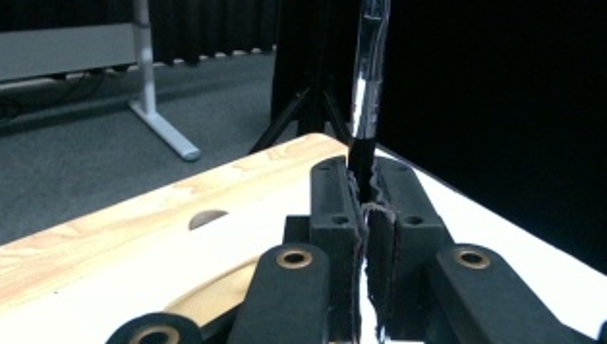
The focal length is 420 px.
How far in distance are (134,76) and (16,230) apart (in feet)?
3.703

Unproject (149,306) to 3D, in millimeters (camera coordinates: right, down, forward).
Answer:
(-116, 102, 318)

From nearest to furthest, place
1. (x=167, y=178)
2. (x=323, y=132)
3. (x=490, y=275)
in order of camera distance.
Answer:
(x=490, y=275)
(x=167, y=178)
(x=323, y=132)

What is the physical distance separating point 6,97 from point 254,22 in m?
1.316

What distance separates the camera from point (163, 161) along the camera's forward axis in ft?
5.138

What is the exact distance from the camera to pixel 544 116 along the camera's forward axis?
0.854 metres

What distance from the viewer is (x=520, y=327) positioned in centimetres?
5.6

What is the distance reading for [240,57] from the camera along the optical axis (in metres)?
2.544

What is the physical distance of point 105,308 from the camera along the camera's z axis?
313mm

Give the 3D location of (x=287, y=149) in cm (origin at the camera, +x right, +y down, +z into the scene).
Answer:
(-2.2, -3.0, 57.4)

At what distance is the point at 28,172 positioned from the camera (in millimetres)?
1421

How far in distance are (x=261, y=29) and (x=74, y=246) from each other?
2.380 meters

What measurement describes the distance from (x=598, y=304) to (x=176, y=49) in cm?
223.6

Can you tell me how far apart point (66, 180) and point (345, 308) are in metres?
1.542

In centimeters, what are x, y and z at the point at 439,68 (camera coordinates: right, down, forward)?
(34.1, -25.8, 104.0)

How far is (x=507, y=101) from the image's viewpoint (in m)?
0.912

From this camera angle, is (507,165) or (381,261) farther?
(507,165)

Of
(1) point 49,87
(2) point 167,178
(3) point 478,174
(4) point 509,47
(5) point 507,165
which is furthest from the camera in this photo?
(1) point 49,87

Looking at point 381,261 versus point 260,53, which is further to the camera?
point 260,53

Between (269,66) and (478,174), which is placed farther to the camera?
(269,66)

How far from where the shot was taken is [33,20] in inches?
67.46

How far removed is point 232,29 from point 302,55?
3.661ft

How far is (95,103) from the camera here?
1.861 m
